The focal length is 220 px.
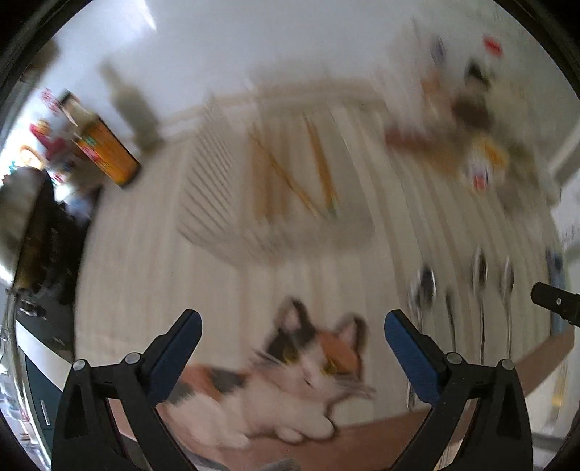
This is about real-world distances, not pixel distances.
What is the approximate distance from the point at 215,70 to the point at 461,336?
20.75 inches

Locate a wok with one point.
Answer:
[22,225]

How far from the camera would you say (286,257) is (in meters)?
0.255

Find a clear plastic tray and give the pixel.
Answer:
[218,232]

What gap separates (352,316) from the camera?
0.222 m

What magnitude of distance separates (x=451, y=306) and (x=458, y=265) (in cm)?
5.4

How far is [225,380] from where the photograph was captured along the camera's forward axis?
210 mm

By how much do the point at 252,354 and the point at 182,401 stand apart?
0.394 ft

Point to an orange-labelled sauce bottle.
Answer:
(105, 152)

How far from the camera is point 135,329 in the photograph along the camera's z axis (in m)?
0.242

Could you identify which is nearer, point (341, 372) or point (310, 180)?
point (341, 372)

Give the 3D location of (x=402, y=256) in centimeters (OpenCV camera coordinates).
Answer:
(12.9, 1.1, 23.6)

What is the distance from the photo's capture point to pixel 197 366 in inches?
8.62

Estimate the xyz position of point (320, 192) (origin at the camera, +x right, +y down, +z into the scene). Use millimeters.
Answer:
(38, -69, 278)

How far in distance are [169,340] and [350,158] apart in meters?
0.303

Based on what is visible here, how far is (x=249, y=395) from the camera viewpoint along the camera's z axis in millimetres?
202

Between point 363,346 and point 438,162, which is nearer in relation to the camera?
point 363,346

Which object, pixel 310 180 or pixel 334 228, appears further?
pixel 310 180

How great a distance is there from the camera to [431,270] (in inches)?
8.86

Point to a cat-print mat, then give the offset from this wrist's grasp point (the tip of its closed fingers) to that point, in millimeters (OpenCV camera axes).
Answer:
(308,359), offset (18, 83, 81)

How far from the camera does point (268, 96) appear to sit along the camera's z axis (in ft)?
1.087
